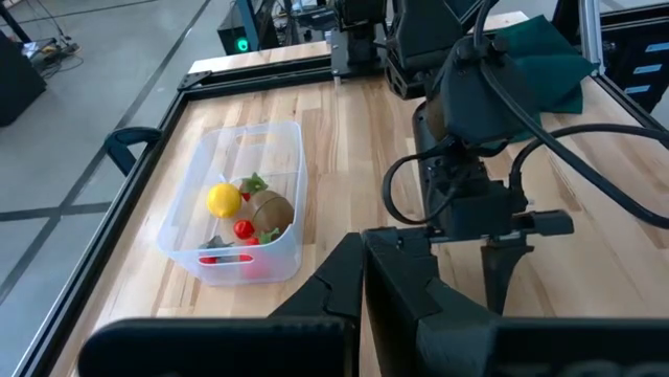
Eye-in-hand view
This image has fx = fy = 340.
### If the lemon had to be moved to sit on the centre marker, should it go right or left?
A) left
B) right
B

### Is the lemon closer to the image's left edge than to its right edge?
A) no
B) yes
B

